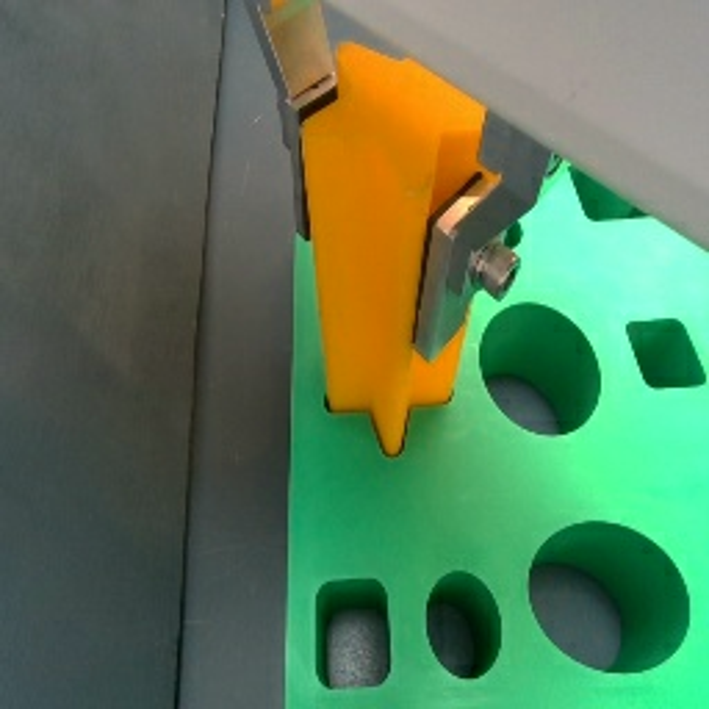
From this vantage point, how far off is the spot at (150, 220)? about 26.9 centimetres
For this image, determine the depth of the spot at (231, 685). about 19.4 centimetres
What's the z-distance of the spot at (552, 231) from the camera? about 22.2 centimetres
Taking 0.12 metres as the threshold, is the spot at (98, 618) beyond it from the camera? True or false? true
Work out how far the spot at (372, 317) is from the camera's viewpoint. about 15.0 centimetres
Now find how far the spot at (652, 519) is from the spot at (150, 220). about 28.4 centimetres
